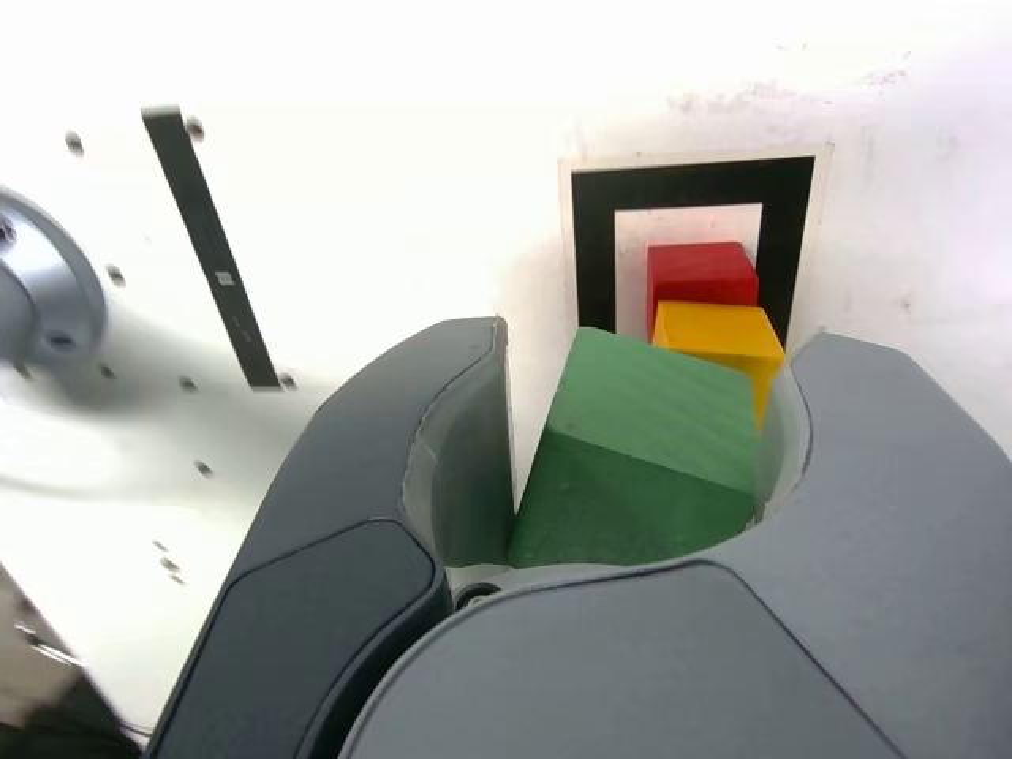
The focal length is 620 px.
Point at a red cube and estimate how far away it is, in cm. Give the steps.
Position in the image: (701, 272)
Edges: (647, 291), (757, 286)
Size in the image = √((757 - 647)² + (291 - 286)²) = 110 px
Physical size ≈ 4.2 cm
Depth = focal length · physical size / size in the image = 620 · 4.2 / 110 = 23.7 cm
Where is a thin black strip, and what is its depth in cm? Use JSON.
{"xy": [166, 130], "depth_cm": 27.8}
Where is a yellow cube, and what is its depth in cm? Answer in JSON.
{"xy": [732, 336], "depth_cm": 21.9}
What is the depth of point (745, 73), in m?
0.234
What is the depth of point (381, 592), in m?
0.068
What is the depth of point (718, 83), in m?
0.237
